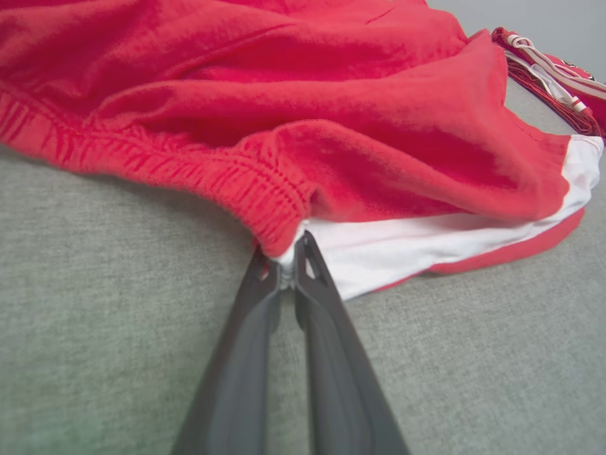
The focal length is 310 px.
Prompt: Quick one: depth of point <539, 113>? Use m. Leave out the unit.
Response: 0.307

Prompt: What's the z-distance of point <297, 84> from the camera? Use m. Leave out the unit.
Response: 0.102

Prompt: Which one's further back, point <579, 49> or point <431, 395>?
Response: point <579, 49>

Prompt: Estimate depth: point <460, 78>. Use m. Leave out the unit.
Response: 0.115

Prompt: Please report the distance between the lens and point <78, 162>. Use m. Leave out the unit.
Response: 0.104

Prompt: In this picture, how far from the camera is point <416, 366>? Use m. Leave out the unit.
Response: 0.114

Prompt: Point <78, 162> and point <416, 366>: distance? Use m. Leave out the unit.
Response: 0.140

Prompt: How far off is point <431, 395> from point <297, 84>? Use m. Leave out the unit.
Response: 0.117

